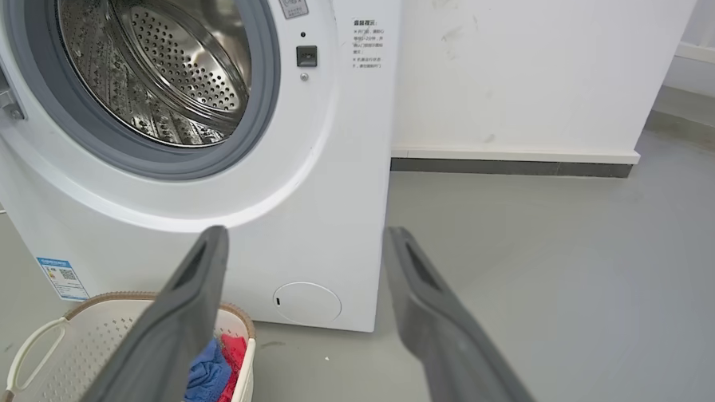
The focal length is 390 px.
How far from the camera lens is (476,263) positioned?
88.2 cm

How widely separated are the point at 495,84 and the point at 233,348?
0.874 meters

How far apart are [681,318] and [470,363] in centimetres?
92.6

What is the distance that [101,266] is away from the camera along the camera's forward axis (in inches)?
24.29

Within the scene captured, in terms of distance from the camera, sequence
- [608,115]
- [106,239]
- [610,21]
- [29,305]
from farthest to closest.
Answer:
1. [608,115]
2. [610,21]
3. [29,305]
4. [106,239]

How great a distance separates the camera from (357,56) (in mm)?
409

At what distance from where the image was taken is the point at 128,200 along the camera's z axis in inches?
21.75

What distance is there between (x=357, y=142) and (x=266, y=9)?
171 millimetres

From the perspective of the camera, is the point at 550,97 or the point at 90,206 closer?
the point at 90,206

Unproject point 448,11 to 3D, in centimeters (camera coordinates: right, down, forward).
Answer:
(20.3, -43.1, 94.6)

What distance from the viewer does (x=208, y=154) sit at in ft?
1.661

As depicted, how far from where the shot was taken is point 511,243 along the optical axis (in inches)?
36.99

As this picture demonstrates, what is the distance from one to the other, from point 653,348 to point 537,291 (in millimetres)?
197

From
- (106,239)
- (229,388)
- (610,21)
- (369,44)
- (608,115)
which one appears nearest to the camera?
(369,44)

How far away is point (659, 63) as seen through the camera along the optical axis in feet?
3.320

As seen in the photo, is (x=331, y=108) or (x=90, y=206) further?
(x=90, y=206)

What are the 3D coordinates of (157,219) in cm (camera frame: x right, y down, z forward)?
(-30.4, 2.8, 56.4)

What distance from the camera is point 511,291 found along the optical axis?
820 millimetres

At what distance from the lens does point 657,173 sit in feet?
3.952

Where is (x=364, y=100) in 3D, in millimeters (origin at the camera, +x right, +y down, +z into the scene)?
(6, -109, 436)

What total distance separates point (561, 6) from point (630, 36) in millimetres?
180

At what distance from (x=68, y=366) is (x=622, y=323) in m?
0.936

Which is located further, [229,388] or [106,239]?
[106,239]
